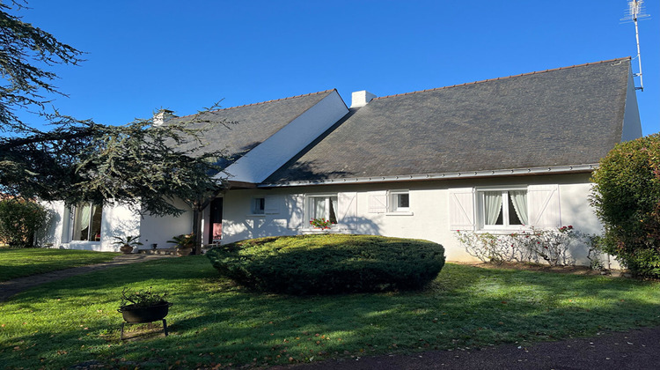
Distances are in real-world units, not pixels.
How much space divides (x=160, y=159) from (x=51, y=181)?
6.59 feet

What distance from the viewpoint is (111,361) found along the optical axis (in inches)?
168

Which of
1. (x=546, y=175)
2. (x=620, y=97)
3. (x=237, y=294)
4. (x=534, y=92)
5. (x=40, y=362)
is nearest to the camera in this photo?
(x=40, y=362)

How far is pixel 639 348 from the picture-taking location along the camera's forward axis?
4.57 metres

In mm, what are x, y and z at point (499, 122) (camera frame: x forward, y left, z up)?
(13312, -5322, 1949)

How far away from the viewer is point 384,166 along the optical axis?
41.5 ft

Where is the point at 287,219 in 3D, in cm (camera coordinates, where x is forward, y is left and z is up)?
(1425, 144, -117)

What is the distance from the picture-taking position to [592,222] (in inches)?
387

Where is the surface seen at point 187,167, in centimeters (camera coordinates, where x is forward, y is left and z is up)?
(862, 289, 35)

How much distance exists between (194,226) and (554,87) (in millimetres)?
13020

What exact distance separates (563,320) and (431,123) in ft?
32.7

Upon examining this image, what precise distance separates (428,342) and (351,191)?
8.66m

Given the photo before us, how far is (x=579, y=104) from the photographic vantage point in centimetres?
1282

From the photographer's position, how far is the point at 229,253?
8.11 m

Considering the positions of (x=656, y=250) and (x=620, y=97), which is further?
(x=620, y=97)

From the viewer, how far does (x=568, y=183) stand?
10.2 m

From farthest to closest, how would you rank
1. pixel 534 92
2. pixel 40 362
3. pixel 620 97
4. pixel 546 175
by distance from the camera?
pixel 534 92 > pixel 620 97 > pixel 546 175 > pixel 40 362

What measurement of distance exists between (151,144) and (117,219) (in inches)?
304

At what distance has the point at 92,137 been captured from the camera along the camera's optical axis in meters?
8.20

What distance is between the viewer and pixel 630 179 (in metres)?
8.12

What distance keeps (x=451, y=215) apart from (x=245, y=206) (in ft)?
23.6

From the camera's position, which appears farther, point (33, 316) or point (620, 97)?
point (620, 97)

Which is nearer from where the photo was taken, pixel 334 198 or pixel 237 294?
pixel 237 294
